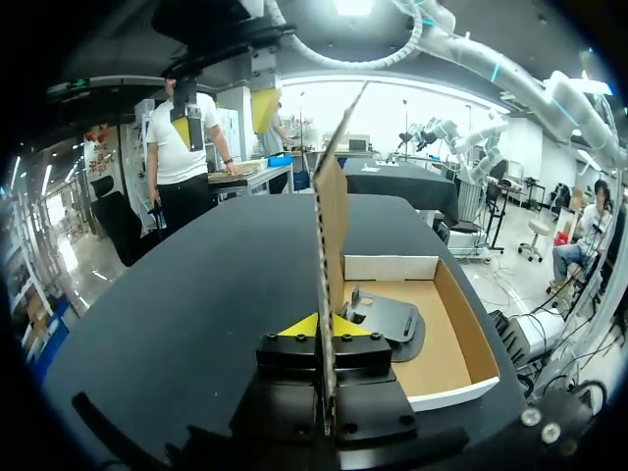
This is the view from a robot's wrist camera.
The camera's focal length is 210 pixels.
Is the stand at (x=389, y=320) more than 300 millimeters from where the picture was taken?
No
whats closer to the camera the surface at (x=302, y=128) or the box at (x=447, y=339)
The box at (x=447, y=339), it seems.
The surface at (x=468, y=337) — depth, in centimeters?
16.6 centimeters.
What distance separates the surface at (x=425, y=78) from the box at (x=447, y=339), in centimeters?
approx 476.7 centimeters
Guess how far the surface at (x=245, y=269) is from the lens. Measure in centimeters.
Maybe 33.8 centimeters.
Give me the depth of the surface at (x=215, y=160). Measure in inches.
It's roughly 124.7 inches from the lens.
